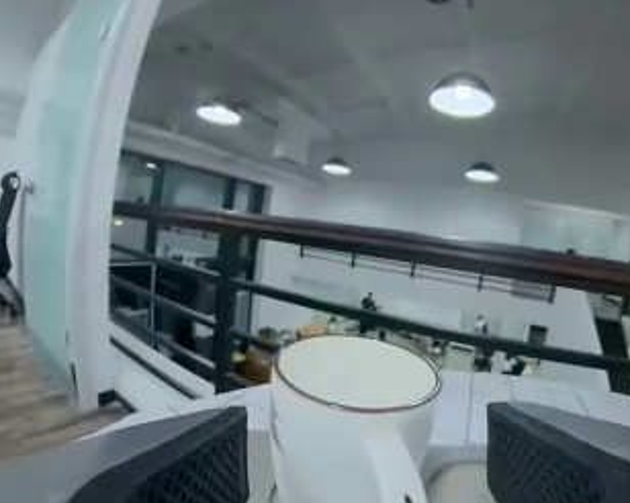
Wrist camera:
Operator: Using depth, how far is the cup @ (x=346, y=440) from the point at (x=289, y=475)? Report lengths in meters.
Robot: 0.04 metres or so.
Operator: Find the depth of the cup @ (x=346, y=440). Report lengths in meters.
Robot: 0.10 metres, roughly.
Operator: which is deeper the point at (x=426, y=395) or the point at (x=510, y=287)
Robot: That's the point at (x=510, y=287).
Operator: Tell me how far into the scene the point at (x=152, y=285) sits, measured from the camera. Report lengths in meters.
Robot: Maybe 4.80 metres.
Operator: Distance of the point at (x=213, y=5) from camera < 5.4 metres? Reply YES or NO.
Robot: YES
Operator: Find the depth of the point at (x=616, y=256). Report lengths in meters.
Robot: Roughly 4.14 metres from the viewpoint.
